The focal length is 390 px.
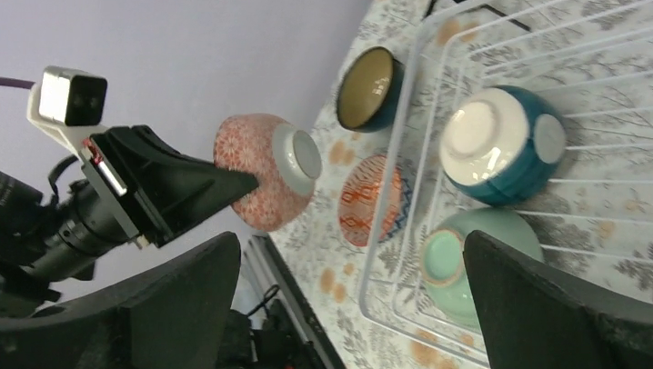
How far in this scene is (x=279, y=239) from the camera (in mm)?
782

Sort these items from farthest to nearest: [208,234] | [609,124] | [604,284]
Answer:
[208,234] → [609,124] → [604,284]

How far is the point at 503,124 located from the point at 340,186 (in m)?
0.36

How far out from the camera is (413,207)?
18.79 inches

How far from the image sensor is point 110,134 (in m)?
0.31

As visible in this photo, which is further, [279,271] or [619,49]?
[279,271]

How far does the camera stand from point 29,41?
60.4 cm

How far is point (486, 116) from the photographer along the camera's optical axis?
333 millimetres

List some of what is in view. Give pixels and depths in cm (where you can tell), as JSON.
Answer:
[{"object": "pink bowl", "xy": [269, 168], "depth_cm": 33.0}, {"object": "dark brown bowl", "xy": [369, 86], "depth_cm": 57.3}, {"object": "zigzag bowl", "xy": [374, 200]}]

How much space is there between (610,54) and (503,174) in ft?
0.53

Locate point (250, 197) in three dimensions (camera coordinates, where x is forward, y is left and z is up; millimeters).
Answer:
(332, 62, -11)

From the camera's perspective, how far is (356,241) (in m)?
0.50

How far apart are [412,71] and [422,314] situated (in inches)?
10.57

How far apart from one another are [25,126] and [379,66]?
555 mm

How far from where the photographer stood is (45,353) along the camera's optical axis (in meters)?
0.06

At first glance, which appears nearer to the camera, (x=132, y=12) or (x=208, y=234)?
(x=132, y=12)

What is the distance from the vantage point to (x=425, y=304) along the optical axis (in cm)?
44.7

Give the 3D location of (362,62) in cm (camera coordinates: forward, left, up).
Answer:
(58.1, -5.4, 18.0)
